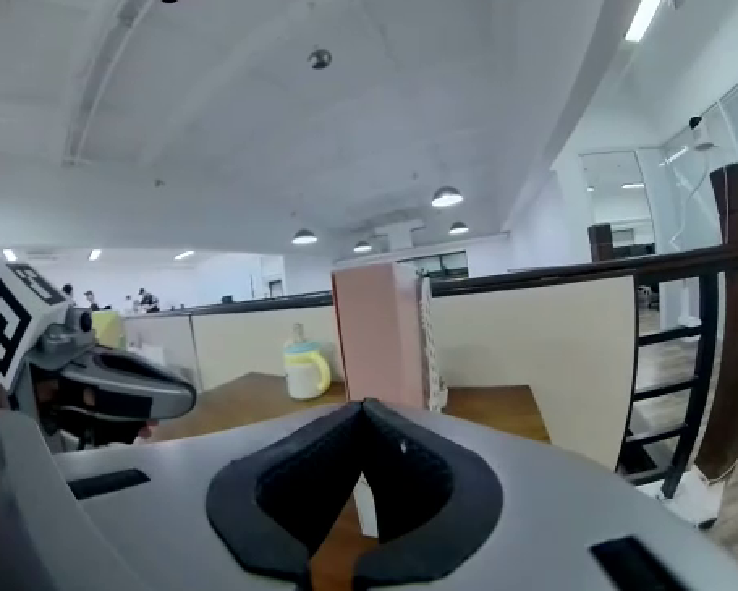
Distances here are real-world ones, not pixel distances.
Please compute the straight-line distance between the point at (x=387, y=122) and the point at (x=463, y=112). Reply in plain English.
Close to 109 cm.
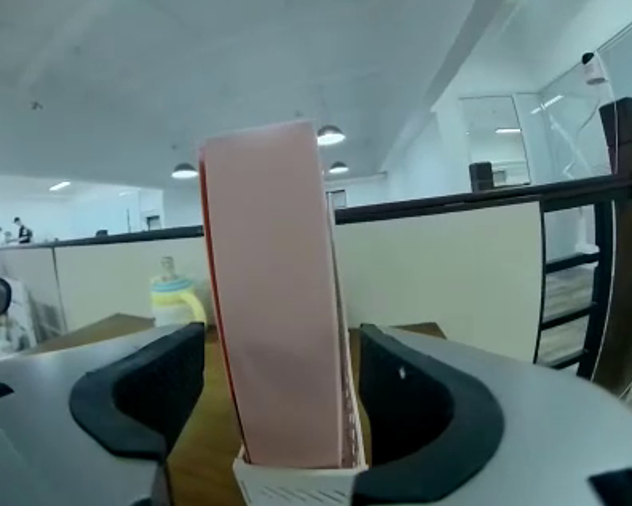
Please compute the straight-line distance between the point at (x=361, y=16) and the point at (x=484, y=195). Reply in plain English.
Close to 310 cm.
